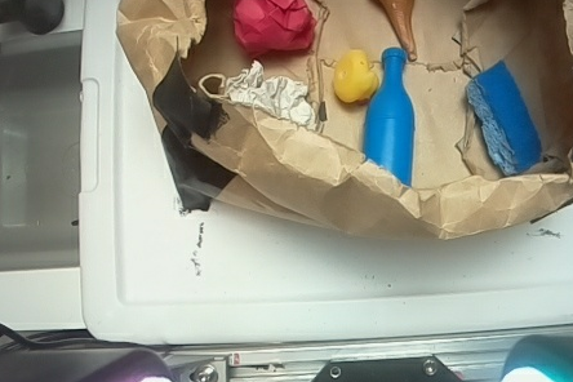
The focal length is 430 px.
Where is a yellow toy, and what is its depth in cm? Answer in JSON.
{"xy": [354, 83], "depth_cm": 27.6}
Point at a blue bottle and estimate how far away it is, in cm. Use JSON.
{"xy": [391, 116], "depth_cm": 27.1}
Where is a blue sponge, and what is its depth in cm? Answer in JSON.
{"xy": [514, 147], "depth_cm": 26.6}
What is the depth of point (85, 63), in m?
0.299
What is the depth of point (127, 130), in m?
0.297
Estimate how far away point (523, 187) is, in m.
0.191
